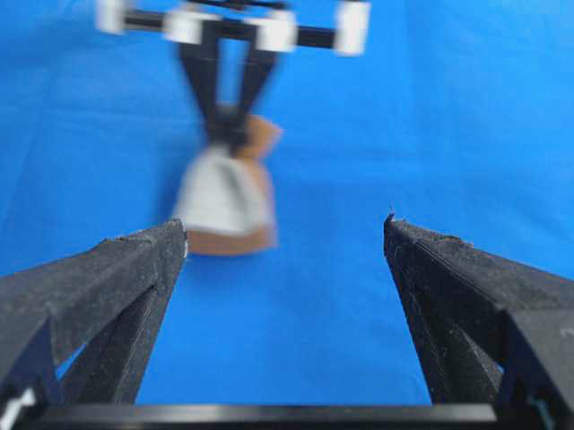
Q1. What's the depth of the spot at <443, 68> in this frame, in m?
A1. I'd say 0.430 metres.

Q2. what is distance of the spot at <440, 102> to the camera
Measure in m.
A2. I'd estimate 0.414 metres.

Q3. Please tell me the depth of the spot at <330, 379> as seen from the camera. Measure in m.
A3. It's about 0.313 metres away.

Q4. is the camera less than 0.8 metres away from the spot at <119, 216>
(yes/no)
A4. yes

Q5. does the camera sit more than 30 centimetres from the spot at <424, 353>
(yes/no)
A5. no

